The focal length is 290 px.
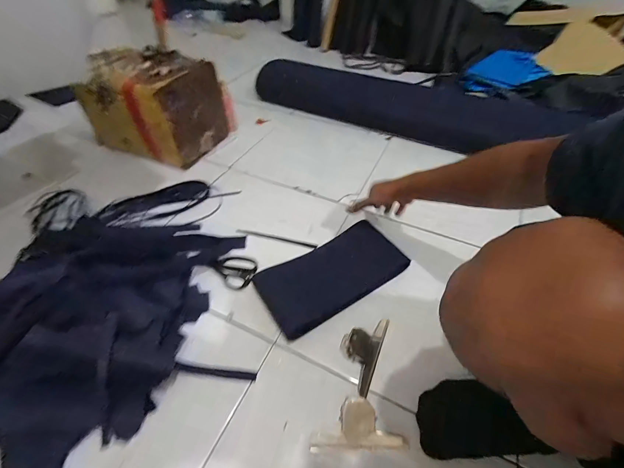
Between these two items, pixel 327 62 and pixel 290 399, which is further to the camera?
pixel 327 62

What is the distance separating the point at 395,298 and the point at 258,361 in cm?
28.8

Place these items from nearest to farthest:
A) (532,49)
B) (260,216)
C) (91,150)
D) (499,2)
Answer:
(260,216)
(91,150)
(532,49)
(499,2)

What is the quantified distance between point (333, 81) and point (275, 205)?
77.9cm

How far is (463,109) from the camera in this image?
118.3 cm

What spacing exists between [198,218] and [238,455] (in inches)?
20.65

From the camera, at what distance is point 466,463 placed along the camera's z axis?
41.0cm

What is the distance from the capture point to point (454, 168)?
463 millimetres

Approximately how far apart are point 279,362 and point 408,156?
81.0cm

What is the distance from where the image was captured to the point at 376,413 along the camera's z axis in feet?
1.472

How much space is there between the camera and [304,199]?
2.639 ft

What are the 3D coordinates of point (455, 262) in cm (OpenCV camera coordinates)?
(31.8, 6.4, 64.7)

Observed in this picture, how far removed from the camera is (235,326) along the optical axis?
0.549 m

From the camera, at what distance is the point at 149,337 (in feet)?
1.641

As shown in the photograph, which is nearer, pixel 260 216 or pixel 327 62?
pixel 260 216

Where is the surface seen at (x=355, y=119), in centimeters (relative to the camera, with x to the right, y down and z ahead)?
(21.4, -55.8, 142.5)

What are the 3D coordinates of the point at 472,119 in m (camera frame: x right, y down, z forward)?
(0.676, -0.481, 1.223)

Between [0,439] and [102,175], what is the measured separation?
808 millimetres

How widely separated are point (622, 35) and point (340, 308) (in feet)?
5.776

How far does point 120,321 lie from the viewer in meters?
0.491

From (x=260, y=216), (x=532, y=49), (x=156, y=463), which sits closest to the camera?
(x=156, y=463)

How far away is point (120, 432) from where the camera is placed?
1.427 ft

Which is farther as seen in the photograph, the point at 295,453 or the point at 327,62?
the point at 327,62
